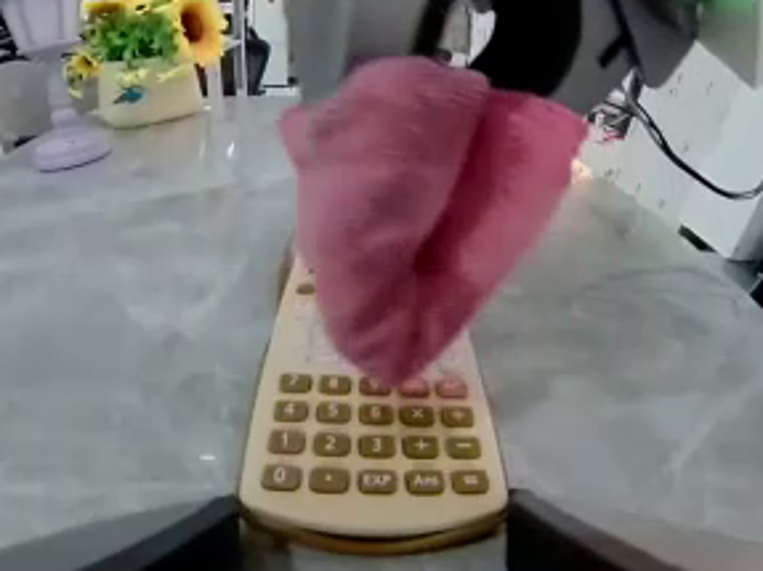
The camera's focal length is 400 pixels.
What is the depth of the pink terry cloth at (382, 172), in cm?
10.3
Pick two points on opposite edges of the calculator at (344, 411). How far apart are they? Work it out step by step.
Physical size ≈ 7.2 cm
Edge pixels: (260, 390), (497, 450)
Size in pixels = √((497 − 260)² + (450 − 390)²) = 244 px
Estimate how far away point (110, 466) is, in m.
0.11
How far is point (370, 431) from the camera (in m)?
0.11
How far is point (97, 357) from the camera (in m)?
0.14
